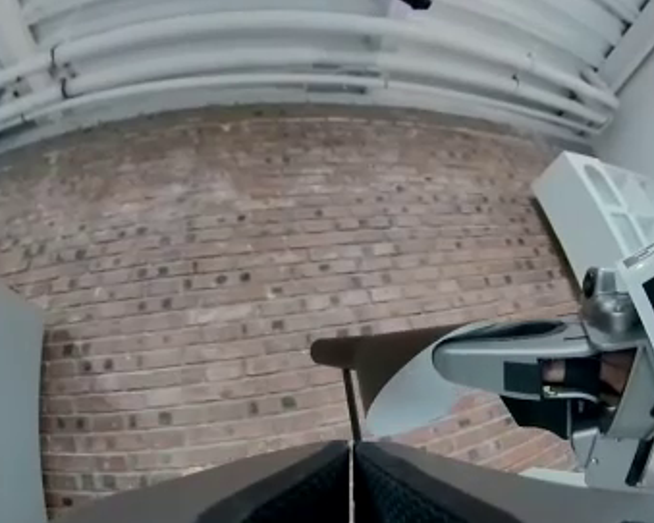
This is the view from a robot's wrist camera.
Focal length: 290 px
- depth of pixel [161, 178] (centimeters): 111
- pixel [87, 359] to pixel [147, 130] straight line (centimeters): 106
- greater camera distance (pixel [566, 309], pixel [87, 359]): pixel [566, 309]
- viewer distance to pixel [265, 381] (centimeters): 79
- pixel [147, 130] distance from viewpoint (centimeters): 125
